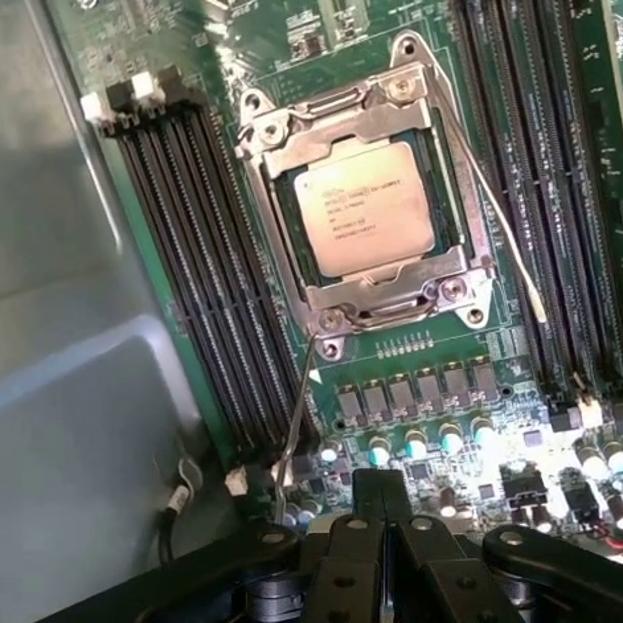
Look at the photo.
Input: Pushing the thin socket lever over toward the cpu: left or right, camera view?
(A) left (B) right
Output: (A) left
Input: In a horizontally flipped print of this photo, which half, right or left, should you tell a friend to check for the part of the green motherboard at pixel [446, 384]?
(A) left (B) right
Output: (A) left
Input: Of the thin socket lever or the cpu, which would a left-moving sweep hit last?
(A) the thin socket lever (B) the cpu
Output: (B) the cpu
